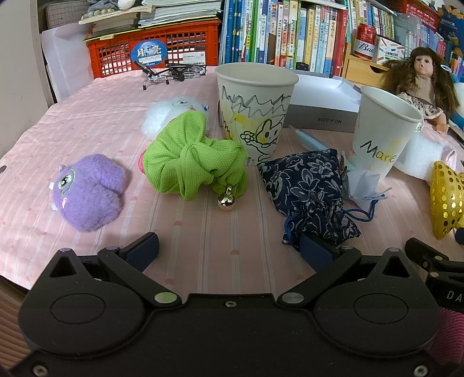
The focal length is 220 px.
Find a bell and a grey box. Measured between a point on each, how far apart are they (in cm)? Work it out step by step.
Bell: pixel (226, 200), depth: about 16.6 cm
Grey box: pixel (322, 107), depth: about 25.2 cm
Gap across the image: about 16.5 cm
Depth gap = 25.2 - 16.6 = 8.6 cm
Total distance = sqrt(gap across the image^2 + depth gap^2) = sqrt(16.5^2 + 8.6^2) = 18.6 cm
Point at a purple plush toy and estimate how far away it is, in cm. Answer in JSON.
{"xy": [87, 191], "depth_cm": 14.2}
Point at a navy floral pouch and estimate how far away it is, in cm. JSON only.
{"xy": [307, 188], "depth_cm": 15.7}
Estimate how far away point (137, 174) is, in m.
0.20
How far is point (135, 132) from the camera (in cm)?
26.2
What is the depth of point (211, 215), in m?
0.17
